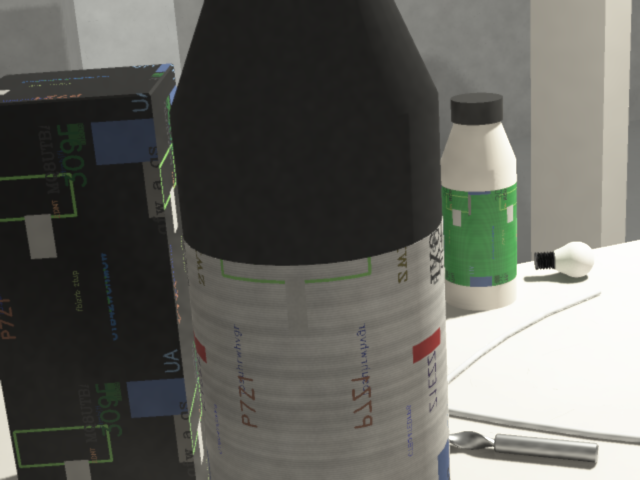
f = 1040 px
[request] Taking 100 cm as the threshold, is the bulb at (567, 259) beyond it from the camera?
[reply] Nope.
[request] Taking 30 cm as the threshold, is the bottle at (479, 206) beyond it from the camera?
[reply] Yep.
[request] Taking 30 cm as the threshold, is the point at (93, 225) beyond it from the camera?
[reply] Yep.
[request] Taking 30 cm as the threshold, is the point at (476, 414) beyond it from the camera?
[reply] Yep.
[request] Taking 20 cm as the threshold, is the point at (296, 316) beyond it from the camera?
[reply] Yep.
